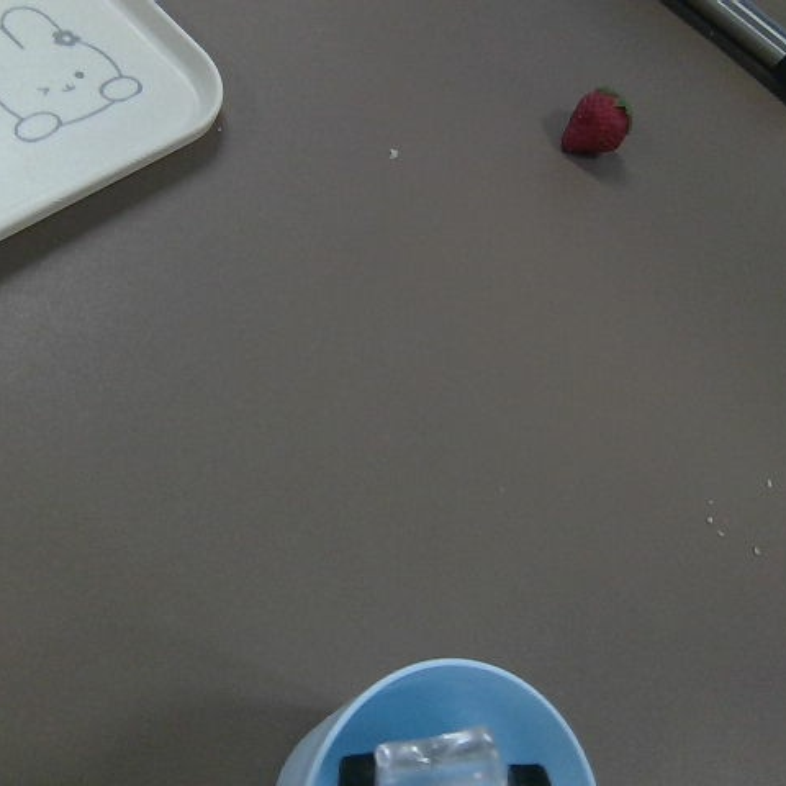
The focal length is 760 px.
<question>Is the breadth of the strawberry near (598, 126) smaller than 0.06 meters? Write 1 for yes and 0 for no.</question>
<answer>1</answer>
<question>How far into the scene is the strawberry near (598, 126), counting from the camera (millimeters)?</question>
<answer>395 millimeters</answer>
